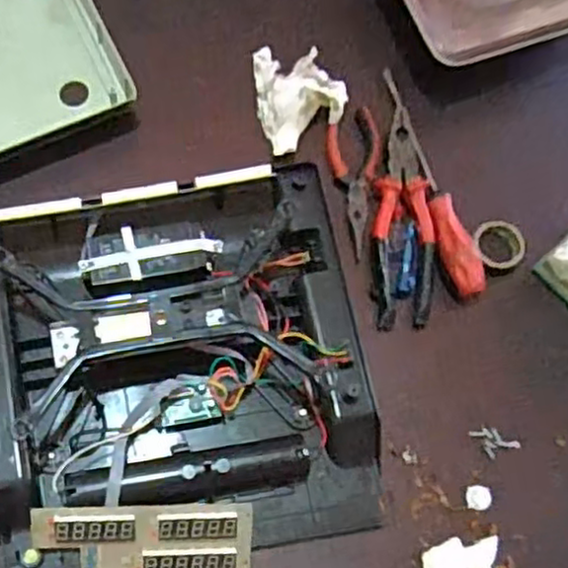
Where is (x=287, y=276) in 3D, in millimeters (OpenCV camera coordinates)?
(0, -4, 652)

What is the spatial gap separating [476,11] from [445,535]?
50.1 centimetres

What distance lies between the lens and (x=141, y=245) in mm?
594

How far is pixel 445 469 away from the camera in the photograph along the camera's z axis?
633 millimetres

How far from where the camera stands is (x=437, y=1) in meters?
0.773

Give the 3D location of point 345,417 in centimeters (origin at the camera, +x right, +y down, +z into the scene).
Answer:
(5.0, 11.5, 59.8)

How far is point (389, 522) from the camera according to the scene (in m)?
0.600

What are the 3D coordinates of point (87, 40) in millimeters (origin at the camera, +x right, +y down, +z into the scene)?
(-205, -244, 745)

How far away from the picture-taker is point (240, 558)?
21.89 inches

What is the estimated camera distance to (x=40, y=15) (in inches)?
29.96

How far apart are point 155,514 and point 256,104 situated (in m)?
0.424

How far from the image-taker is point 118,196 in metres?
0.611

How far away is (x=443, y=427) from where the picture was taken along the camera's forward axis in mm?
651

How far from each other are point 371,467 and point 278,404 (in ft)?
0.314

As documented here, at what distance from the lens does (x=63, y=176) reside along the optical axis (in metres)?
0.693
